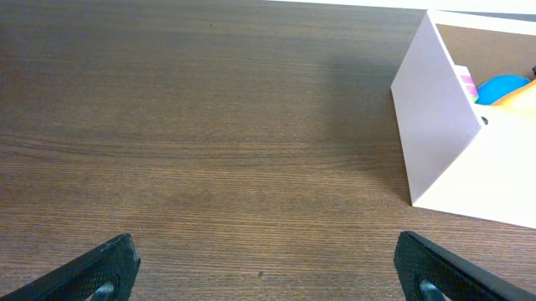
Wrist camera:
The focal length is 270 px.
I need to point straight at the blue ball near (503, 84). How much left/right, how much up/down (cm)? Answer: right 23.2, up 1.5
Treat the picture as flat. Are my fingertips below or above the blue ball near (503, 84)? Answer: below
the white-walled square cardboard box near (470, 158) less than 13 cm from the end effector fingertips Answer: no
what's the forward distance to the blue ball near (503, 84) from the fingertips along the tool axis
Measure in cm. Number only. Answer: 19.8
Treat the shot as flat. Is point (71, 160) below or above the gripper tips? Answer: above
